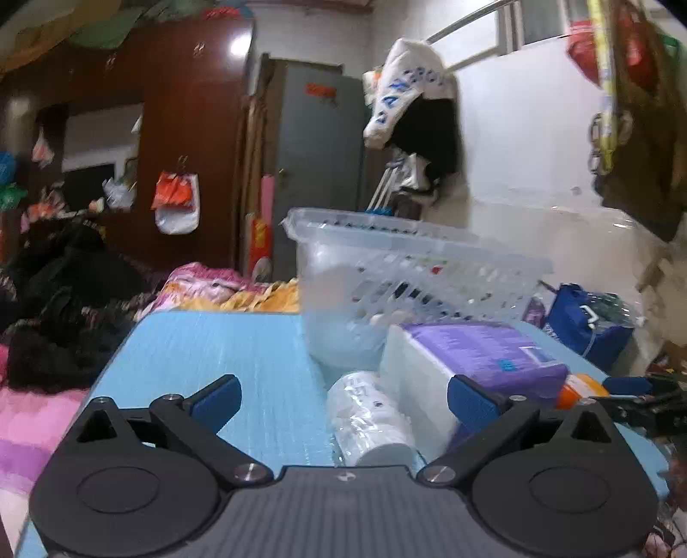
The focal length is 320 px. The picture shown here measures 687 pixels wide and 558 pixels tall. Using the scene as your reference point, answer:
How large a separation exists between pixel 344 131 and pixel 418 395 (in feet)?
9.041

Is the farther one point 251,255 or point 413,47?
point 251,255

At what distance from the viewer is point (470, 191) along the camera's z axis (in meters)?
1.276

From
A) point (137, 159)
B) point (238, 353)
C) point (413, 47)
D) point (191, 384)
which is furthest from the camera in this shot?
point (137, 159)

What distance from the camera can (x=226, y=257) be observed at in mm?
2306

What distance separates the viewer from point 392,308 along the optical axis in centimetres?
28.1

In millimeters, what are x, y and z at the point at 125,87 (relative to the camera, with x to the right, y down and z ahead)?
(-1666, -1661, 1585)

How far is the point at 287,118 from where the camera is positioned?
2301 millimetres

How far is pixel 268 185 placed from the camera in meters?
2.512

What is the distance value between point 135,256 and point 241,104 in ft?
4.635

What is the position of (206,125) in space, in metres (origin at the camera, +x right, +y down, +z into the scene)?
(-0.994, -1.305, 1.915)

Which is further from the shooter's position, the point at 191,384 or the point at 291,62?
the point at 291,62

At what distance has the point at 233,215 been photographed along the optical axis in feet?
7.505

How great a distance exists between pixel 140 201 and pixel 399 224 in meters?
2.322

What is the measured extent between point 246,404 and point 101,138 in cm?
319.0

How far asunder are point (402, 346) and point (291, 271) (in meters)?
2.611

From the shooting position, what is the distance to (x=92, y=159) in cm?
203.3

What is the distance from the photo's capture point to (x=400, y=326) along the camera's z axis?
22.9cm

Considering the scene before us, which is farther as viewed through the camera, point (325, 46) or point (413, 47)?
point (325, 46)

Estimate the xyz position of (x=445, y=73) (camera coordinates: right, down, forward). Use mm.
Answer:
(521, -1173, 1255)

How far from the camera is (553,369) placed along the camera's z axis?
19.5 centimetres

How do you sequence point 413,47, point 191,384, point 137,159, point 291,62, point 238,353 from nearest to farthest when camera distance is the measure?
point 191,384 → point 238,353 → point 413,47 → point 137,159 → point 291,62

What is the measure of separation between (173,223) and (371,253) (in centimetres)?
226.9
